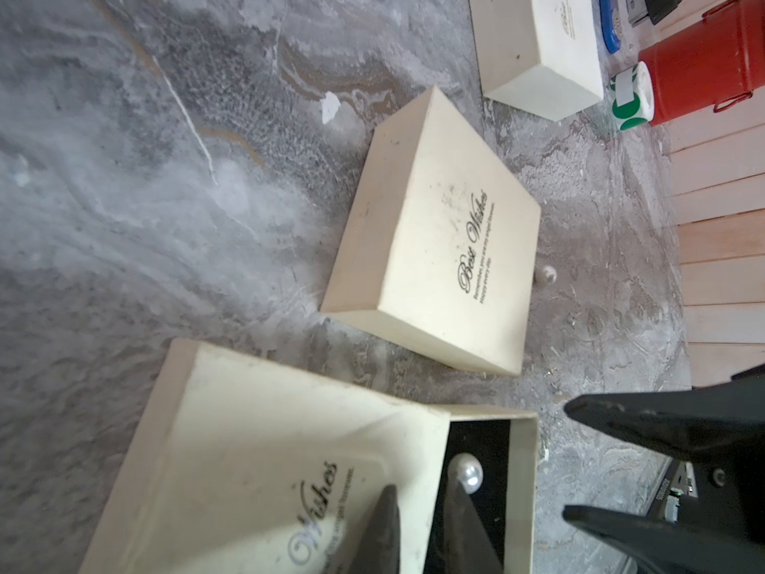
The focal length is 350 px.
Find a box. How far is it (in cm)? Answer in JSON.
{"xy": [429, 283], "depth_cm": 11.2}
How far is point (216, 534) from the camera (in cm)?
6.8
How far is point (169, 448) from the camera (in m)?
0.064
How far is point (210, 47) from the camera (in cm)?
10.3
